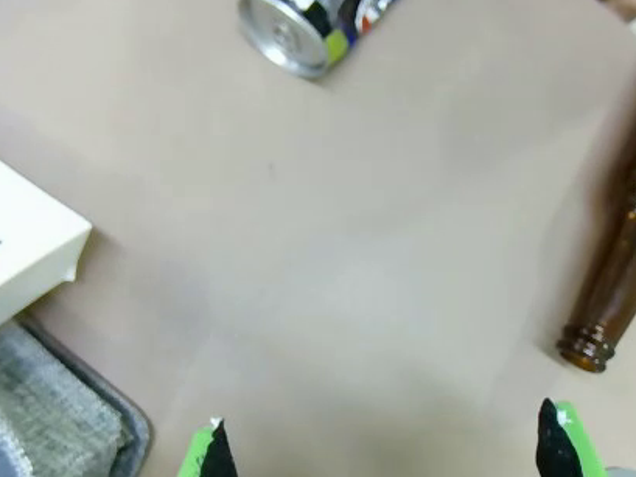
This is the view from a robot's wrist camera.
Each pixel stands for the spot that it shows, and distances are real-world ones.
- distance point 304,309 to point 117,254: 8.9 cm
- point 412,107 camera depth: 27.1 cm
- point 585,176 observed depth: 26.9 cm
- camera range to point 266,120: 26.5 cm
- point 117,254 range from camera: 24.9 cm
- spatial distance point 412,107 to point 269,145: 7.2 cm
